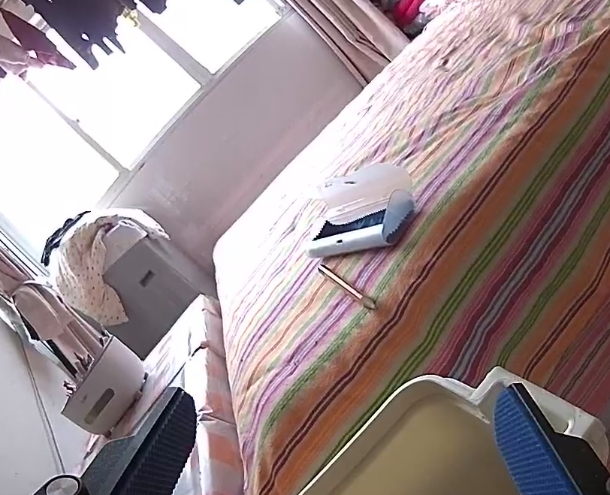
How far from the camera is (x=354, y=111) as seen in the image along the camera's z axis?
4.160 feet

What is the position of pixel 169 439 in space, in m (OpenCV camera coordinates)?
(-0.032, 0.043, 0.096)

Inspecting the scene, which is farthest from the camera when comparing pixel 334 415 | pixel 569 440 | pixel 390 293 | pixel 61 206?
pixel 61 206

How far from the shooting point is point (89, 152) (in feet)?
8.561

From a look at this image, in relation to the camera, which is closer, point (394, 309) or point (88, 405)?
point (394, 309)

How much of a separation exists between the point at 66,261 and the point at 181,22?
1.651 m

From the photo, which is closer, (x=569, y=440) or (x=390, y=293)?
(x=569, y=440)

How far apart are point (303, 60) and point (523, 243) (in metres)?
2.713

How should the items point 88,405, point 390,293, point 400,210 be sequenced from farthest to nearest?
point 88,405 → point 400,210 → point 390,293

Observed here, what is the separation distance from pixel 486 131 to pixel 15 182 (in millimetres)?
2939

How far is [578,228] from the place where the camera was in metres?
0.341

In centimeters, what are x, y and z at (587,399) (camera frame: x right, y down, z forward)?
(25.2, 13.5, 34.2)

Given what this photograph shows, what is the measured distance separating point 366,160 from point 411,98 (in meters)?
0.181

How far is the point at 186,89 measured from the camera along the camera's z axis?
2.732 m

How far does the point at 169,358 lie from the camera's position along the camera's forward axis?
34.63 inches

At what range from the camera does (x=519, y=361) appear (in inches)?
13.07

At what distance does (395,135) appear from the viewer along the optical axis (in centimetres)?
66.7

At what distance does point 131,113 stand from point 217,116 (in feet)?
1.805

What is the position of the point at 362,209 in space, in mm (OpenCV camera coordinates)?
(55, -37, 442)

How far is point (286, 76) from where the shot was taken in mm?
2769

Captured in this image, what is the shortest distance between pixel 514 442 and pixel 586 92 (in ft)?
1.244

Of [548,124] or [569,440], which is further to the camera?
[548,124]

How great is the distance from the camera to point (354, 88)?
9.302ft
